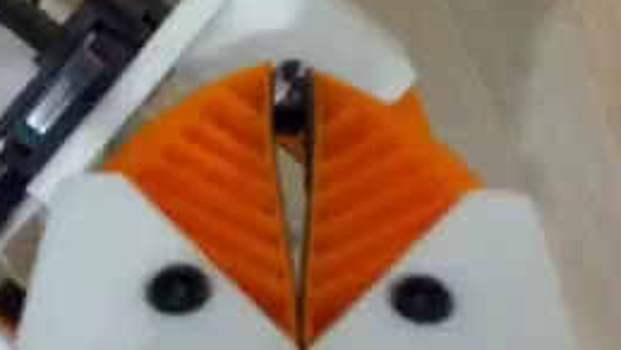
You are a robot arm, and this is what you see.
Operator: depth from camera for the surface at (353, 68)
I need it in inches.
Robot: I'd estimate 9.0 inches.
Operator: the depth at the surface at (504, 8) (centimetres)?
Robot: I'd say 38.8 centimetres.
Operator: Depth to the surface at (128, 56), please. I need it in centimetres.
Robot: I'd say 21.6 centimetres.
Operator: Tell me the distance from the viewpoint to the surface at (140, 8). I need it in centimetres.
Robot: Approximately 22.6 centimetres.
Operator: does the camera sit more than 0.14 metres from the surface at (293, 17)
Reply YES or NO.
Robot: YES
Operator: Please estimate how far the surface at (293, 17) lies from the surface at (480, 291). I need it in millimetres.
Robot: My estimate is 101 millimetres.
